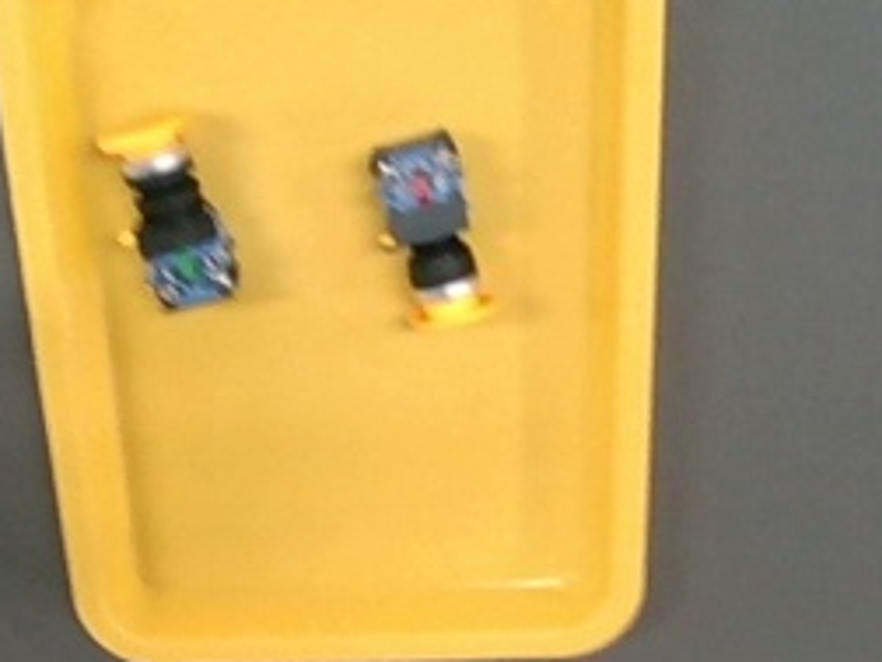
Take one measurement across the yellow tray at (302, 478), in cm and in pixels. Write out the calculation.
Real size ≈ 26.4 cm
Edges: (26, 292), (652, 274)
Size in the image = √((652 - 26)² + (292 - 274)²) = 626 px
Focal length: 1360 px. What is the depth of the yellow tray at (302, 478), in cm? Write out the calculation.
Depth = focal length · real size / size in the image = 1360 · 26.4 / 626 = 57.4 cm
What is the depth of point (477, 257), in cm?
59.3
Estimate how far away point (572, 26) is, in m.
0.553
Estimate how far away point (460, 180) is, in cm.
55.1
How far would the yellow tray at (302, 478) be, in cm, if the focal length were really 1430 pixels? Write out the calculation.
Depth = focal length · real size / size in the image = 1430 · 26.4 / 626 = 60.3 cm
